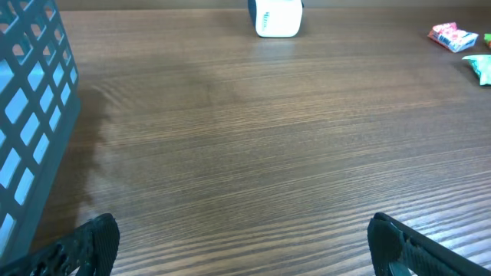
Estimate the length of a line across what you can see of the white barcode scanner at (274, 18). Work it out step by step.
Actual size ≈ 9.3 cm
Edge pixels: (252, 18), (301, 18)
Apparent size = 301 - 252 = 49 px
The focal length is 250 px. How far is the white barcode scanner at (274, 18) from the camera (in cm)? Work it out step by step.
Distance = focal length × actual size / apparent size = 250 × 9.3 / 49 = 47.4 cm
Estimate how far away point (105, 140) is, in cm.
28.1
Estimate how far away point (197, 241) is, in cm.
21.7
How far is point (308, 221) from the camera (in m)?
0.238
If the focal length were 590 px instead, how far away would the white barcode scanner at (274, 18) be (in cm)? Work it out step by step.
Distance = focal length × actual size / apparent size = 590 × 9.3 / 49 = 112.0 cm
